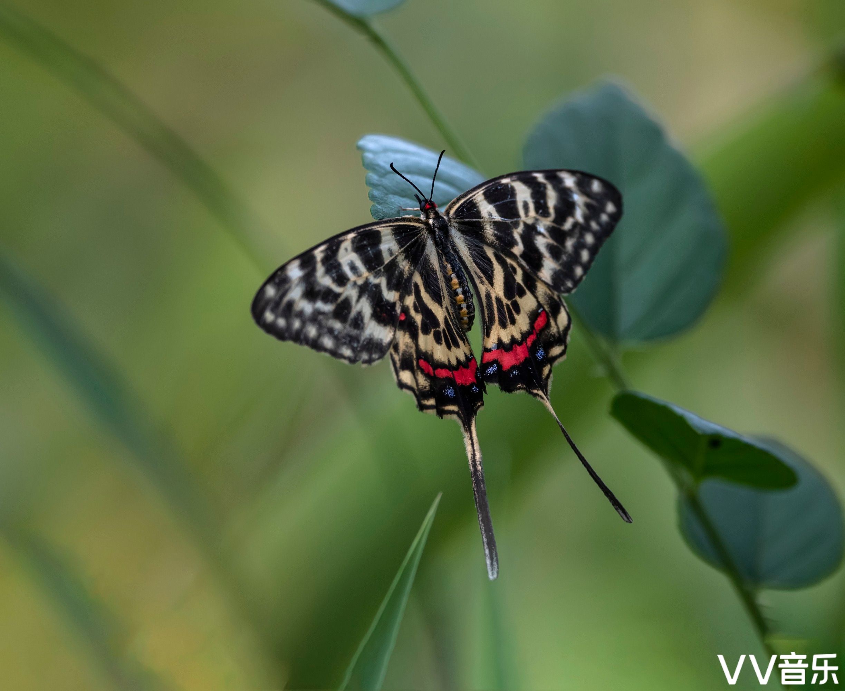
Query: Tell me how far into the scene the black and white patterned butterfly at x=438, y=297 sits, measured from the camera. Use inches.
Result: 5.9 in.
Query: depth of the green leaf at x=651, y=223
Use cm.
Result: 14.2 cm.
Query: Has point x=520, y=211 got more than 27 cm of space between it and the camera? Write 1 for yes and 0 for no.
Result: 0
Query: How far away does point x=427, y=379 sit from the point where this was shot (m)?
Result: 0.145 m.
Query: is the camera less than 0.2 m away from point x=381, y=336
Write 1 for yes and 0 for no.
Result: 1
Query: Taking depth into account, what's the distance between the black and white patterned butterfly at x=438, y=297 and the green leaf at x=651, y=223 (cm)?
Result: 3.6 cm.
